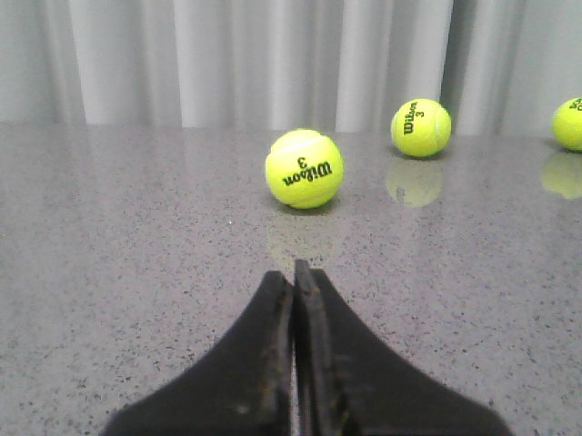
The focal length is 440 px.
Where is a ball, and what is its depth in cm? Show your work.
Position in the image: (305, 169)
Opposite edges: (304, 129), (304, 208)
Apparent size = 208 - 129 = 79 px
Physical size ~ 6.8 cm
Distance from the camera = focal length * physical size / apparent size = 440 * 6.8 / 79 = 37.9 cm
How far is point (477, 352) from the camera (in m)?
0.231
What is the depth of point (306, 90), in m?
0.663
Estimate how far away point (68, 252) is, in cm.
32.5
